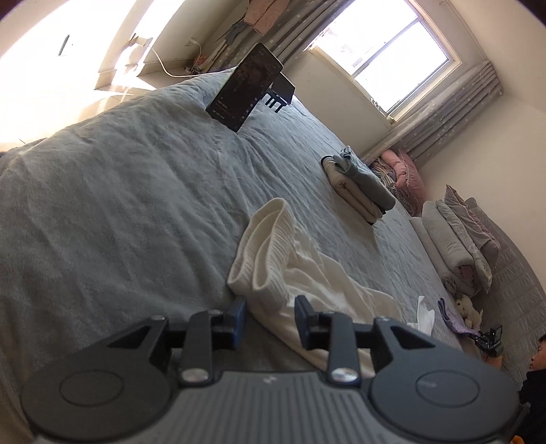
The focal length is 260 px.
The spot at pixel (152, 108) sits 25 cm from the camera.
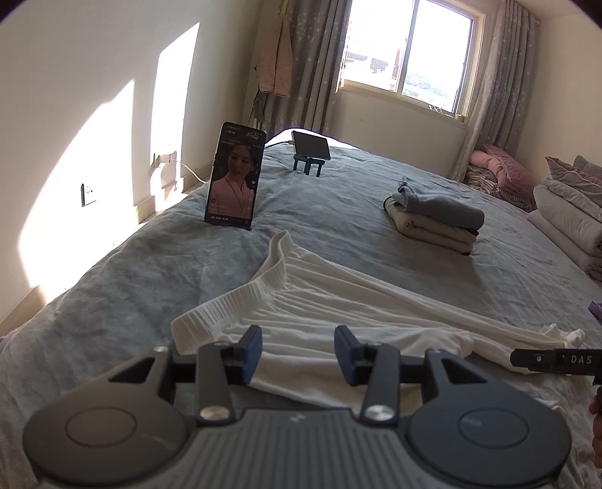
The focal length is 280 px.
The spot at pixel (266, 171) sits 70 cm from the camera.
